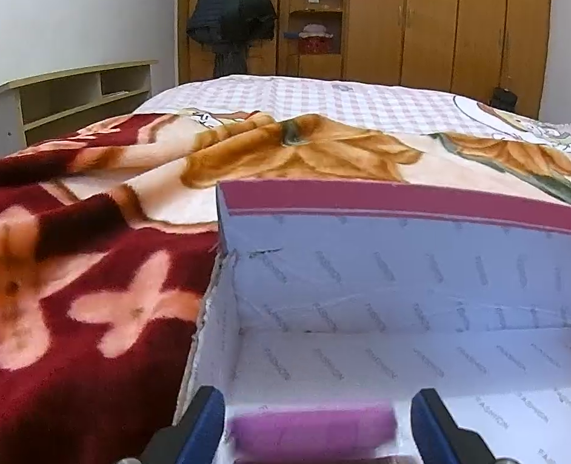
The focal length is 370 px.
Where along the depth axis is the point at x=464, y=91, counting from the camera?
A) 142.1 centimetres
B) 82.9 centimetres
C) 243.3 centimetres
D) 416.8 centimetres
C
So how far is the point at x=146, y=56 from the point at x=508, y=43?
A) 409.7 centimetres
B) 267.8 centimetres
B
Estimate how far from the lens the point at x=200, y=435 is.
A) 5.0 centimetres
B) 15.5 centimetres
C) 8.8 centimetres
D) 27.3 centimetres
C
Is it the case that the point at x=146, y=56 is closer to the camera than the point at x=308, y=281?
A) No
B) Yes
A
